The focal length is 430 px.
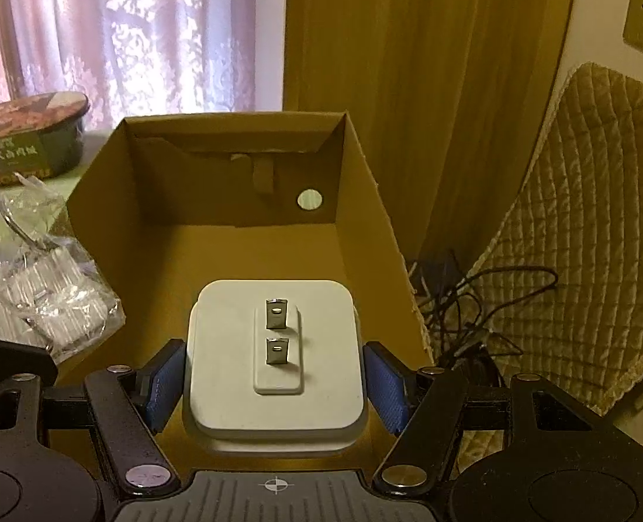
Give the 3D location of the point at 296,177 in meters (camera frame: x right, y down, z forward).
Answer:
(-0.024, -0.081, 0.418)

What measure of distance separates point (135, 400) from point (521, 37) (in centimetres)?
77.3

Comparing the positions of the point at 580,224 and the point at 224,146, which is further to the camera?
the point at 580,224

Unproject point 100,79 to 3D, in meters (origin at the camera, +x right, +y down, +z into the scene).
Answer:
(-0.764, -0.640, 1.299)

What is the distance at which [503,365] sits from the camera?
2.356ft

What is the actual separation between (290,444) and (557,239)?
65.2 centimetres

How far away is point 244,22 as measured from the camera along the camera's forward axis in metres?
1.251

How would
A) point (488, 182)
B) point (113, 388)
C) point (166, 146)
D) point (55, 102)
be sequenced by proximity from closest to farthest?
1. point (113, 388)
2. point (166, 146)
3. point (55, 102)
4. point (488, 182)

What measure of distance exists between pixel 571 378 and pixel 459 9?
0.583 metres

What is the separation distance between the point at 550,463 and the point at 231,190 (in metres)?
0.396

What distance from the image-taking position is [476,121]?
71.9cm

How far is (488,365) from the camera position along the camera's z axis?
69.9 centimetres

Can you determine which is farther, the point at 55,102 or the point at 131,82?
the point at 131,82

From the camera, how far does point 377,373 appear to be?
0.119 metres

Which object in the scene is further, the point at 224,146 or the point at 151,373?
the point at 224,146

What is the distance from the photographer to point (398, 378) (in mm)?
106

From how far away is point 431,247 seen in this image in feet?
2.978

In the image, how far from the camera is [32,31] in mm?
1085

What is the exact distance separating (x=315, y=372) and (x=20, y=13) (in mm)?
1579

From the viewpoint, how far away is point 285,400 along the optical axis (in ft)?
0.387

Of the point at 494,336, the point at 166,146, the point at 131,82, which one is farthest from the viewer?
the point at 131,82

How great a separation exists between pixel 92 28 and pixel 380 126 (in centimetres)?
112.5

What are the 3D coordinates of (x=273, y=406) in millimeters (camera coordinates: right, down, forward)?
(-13, 41, 117)
